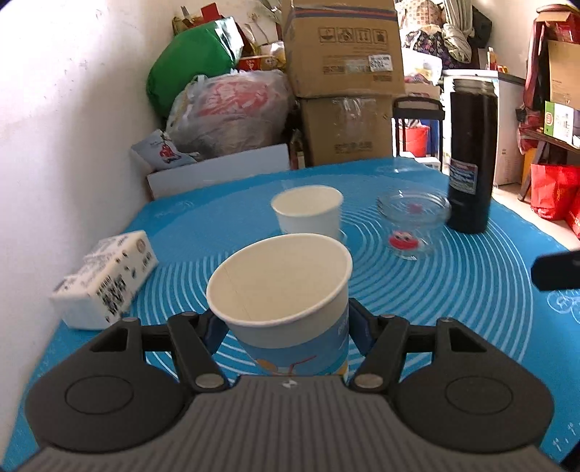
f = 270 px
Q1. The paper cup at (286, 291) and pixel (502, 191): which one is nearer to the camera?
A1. Pretty sure it's the paper cup at (286, 291).

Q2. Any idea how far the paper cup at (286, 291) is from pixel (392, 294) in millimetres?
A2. approx 141mm

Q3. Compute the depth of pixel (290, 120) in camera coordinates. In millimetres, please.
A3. That's 748mm.

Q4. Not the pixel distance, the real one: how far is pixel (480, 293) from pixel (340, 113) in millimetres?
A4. Roughly 572mm.

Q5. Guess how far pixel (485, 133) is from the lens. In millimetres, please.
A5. It's about 234mm away.

